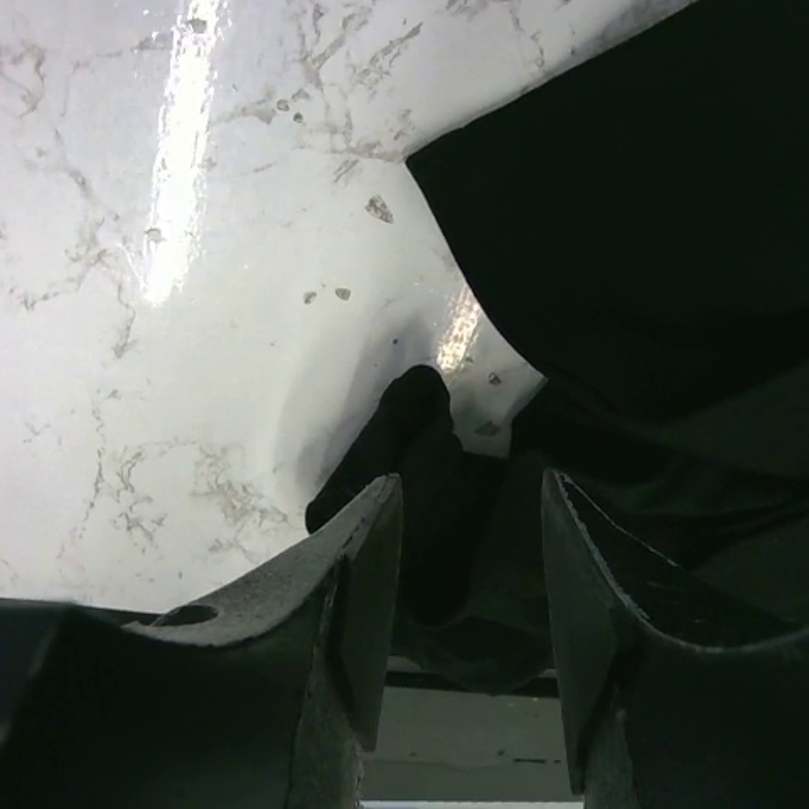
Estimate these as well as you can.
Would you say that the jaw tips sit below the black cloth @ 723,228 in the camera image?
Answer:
Yes.
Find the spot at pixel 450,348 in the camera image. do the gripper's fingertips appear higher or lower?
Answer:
Lower.
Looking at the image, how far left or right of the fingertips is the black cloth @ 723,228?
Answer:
Right: 9 centimeters.
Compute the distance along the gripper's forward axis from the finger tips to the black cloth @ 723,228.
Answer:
11 centimeters.
